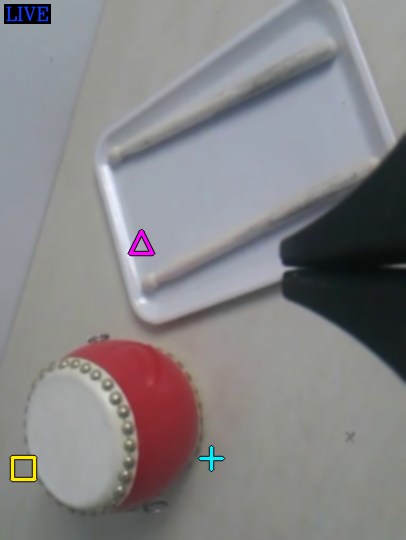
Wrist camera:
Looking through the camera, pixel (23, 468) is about 595 millimeters away.
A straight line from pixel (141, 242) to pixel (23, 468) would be 311 millimeters long.
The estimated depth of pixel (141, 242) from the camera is 495 millimeters.
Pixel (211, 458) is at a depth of 456 millimeters.
